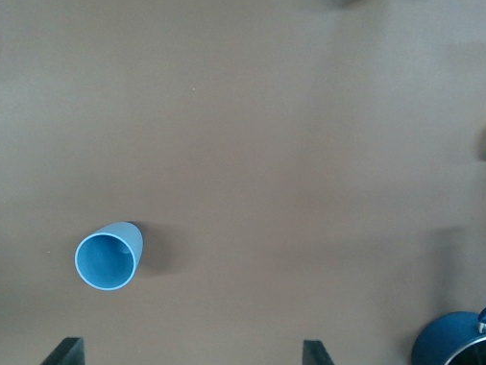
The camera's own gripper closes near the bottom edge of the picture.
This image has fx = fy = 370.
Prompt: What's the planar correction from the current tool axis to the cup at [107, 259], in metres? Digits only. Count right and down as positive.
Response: (-0.151, 0.050)

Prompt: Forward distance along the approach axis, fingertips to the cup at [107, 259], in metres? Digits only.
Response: 0.371

